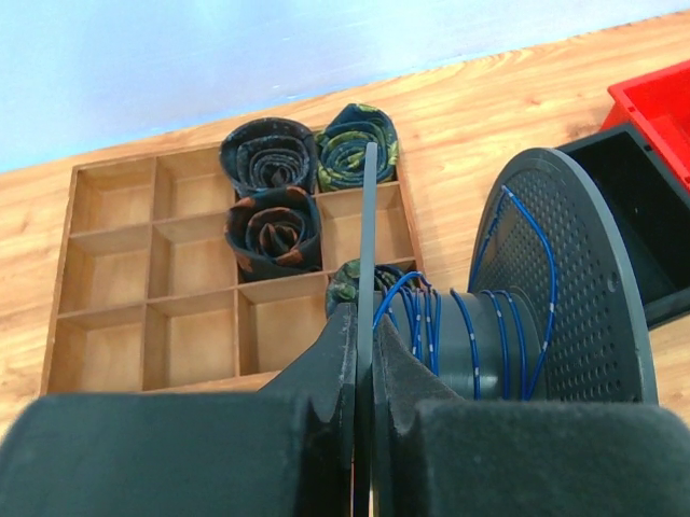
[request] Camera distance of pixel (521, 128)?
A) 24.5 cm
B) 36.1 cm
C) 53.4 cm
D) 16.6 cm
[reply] C) 53.4 cm
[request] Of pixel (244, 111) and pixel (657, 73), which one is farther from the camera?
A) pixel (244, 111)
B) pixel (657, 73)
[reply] A) pixel (244, 111)
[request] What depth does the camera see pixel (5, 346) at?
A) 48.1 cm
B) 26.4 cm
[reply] A) 48.1 cm
